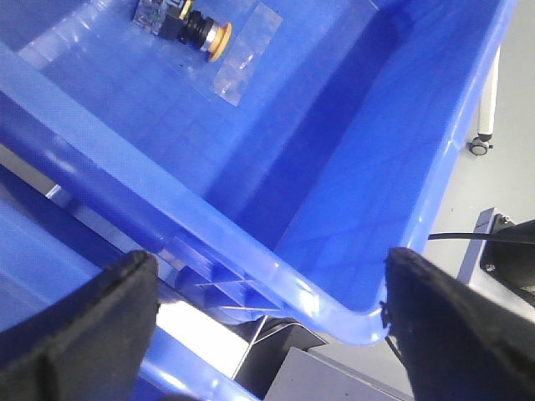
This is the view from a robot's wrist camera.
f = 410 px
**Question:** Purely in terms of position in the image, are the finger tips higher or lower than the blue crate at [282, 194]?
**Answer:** lower

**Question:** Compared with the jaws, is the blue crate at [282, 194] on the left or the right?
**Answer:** right

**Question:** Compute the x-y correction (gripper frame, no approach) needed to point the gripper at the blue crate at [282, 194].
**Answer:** right by 1.8 centimetres, then down by 7.4 centimetres

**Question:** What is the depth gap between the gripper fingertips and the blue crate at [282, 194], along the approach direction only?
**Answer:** 26.4 centimetres

